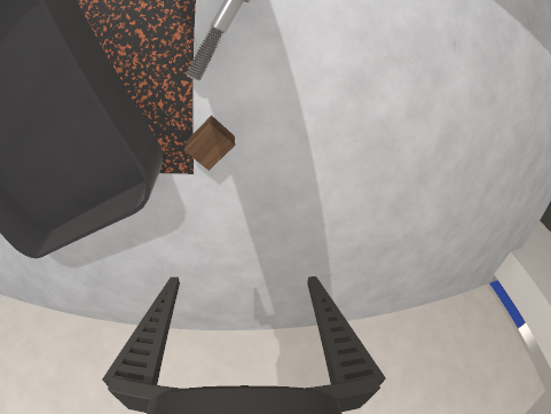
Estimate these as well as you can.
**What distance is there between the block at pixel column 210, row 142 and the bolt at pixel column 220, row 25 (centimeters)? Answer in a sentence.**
The straight-line distance between the block at pixel column 210, row 142 and the bolt at pixel column 220, row 25 is 11.0 centimeters.

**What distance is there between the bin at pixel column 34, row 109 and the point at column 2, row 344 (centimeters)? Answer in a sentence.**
The straight-line distance between the bin at pixel column 34, row 109 and the point at column 2, row 344 is 62.5 centimeters.

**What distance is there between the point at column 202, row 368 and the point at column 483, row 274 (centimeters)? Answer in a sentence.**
The straight-line distance between the point at column 202, row 368 and the point at column 483, row 274 is 84.0 centimeters.

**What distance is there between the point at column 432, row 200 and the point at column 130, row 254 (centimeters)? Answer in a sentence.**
The straight-line distance between the point at column 432, row 200 and the point at column 130, row 254 is 48.4 centimeters.

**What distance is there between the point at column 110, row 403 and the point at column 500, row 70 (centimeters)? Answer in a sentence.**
The straight-line distance between the point at column 110, row 403 and the point at column 500, row 70 is 90.3 centimeters.

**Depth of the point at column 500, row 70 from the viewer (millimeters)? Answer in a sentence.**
The point at column 500, row 70 appears at a camera distance of 262 millimeters.

